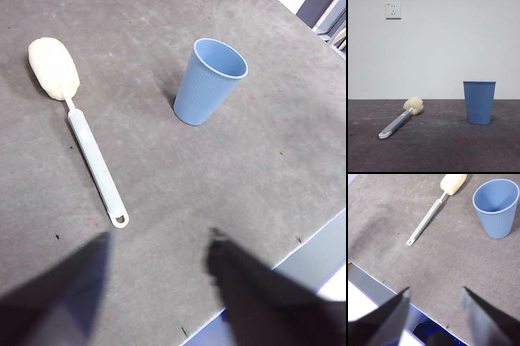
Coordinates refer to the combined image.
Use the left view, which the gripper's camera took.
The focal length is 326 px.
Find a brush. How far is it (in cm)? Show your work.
Pixel: (92, 154)
Edges: (39, 39), (128, 217)
Size in pixels = sqrt((128 - 39)**2 + (217 - 39)**2) = 199 px
True size ~ 25.5 cm
Depth = focal length * true size / size in pixels = 326 * 25.5 / 199 = 41.8 cm
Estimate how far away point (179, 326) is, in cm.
32.8
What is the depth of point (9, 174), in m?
0.358
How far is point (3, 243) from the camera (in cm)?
31.4
